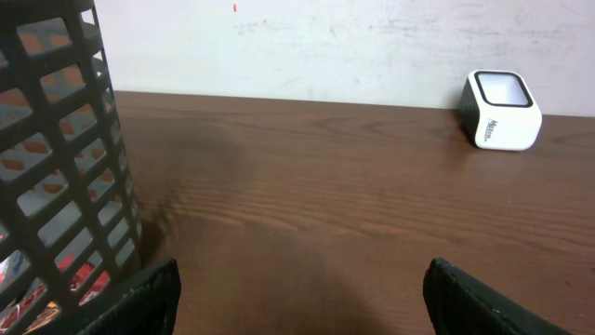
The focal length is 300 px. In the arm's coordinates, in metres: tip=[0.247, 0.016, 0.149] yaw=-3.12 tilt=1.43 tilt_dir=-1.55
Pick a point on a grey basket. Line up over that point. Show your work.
Grey basket: at (71, 227)
Where the gripper would land: below the picture
Error right in the picture ~ -0.138 m
Error up in the picture ~ 0.069 m
Picture right, in the arm's axes = (cos(yaw), sin(yaw)) = (cos(-3.12), sin(-3.12)) = (-1.000, -0.022)
Picture up, in the arm's axes = (-sin(yaw), cos(yaw)) = (0.022, -1.000)
Move = error right * picture right + error up * picture up = -0.138 * (-1.000, -0.022) + 0.069 * (0.022, -1.000) = (0.140, -0.066) m
Target = tip + move = (0.247, 0.016) + (0.140, -0.066) = (0.387, -0.050) m
Length of the move = sqrt(0.140**2 + (-0.066)**2) = 0.155 m
Lined up already (within 0.02 m)? 0.155 >= 0.02, so no
